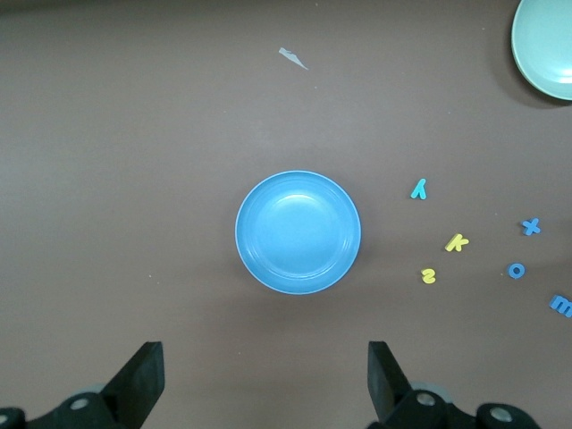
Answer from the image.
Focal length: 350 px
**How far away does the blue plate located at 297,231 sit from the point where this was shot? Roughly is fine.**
From where the picture was taken, the blue plate located at 297,231 is about 0.56m away.

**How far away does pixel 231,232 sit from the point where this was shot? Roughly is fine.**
From where the picture was taken, pixel 231,232 is about 0.58m away.

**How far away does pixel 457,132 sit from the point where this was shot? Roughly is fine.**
From where the picture was taken, pixel 457,132 is about 0.54m away.

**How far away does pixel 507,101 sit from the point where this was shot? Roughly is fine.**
From where the picture was taken, pixel 507,101 is about 0.54m away.

